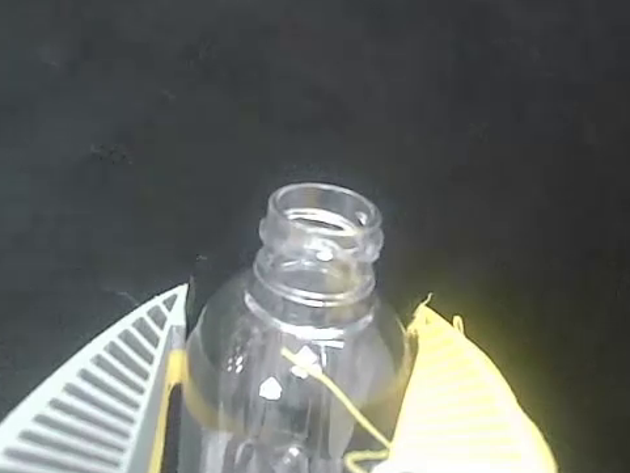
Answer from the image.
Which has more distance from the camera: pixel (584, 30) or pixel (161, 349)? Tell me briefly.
Pixel (584, 30) is the farther one.
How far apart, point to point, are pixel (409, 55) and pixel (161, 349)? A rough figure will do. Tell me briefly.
The distance is about 113 millimeters.
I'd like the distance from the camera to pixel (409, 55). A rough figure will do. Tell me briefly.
Estimated at 175 millimeters.
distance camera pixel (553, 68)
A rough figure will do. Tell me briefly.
The camera is 180 millimeters from pixel (553, 68).
